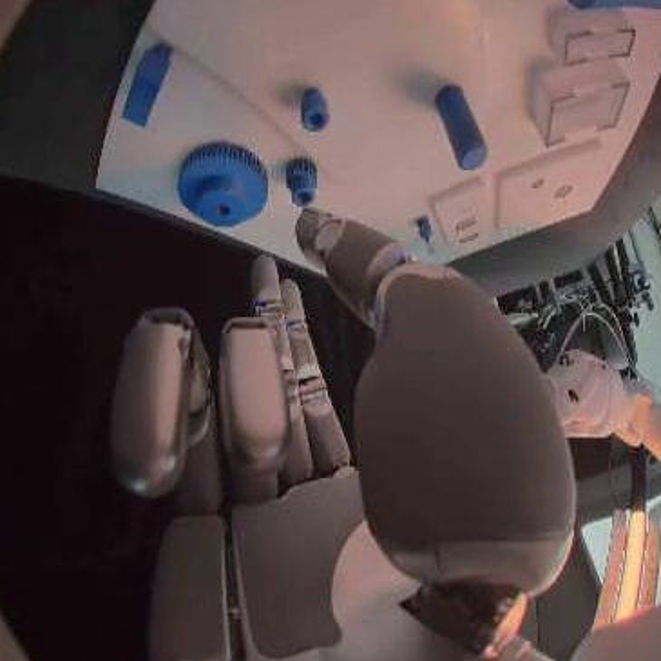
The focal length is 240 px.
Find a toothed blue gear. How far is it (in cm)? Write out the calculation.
Position in the image: (221, 183)
Endpoints: (222, 142), (222, 225)
Size in the image = 225 - 142 = 83 px
Real size ≈ 4.6 cm
Distance from the camera = focal length × real size / size in the image = 240 × 4.6 / 83 = 13.3 cm
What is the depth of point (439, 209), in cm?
20.9
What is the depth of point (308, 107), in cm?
8.8
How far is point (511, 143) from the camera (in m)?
0.142
